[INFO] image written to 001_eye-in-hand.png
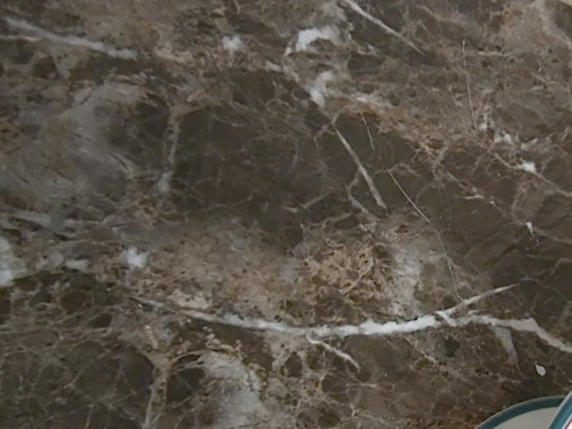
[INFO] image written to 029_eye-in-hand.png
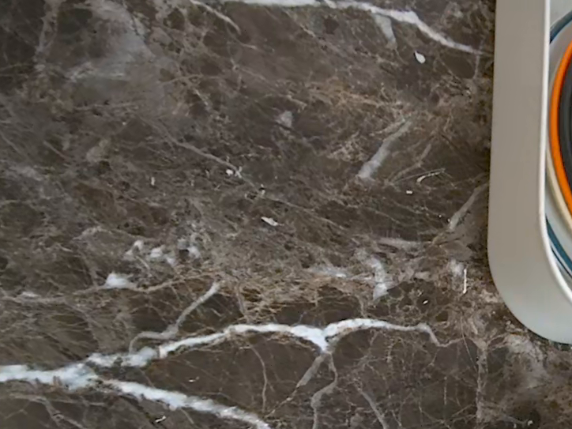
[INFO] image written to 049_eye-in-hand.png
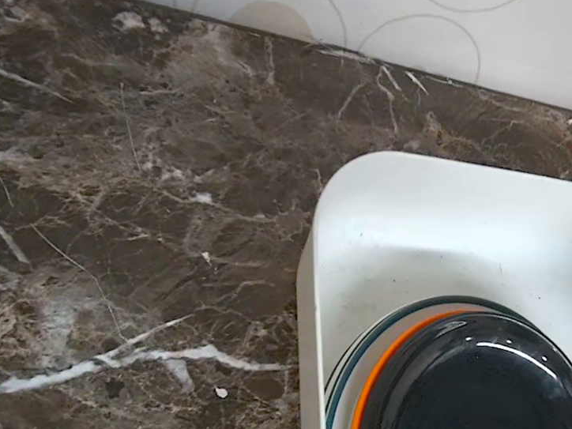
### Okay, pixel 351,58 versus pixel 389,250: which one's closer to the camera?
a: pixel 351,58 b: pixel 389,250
b

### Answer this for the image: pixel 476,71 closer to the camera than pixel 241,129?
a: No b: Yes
a

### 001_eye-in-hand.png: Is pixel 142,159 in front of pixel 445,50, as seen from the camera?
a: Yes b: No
a

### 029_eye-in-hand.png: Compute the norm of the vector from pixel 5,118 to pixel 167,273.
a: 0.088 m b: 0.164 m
a

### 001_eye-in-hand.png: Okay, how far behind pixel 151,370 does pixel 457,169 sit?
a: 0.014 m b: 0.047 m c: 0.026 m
b

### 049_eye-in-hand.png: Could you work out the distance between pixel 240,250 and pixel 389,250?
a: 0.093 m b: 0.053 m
a

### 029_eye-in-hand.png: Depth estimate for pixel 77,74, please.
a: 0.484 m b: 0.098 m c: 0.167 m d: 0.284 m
d

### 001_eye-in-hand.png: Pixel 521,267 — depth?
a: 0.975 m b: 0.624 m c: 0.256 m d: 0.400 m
c

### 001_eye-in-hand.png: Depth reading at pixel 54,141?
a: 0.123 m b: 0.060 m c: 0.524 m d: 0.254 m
d

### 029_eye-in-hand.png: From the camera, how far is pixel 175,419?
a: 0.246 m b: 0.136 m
a

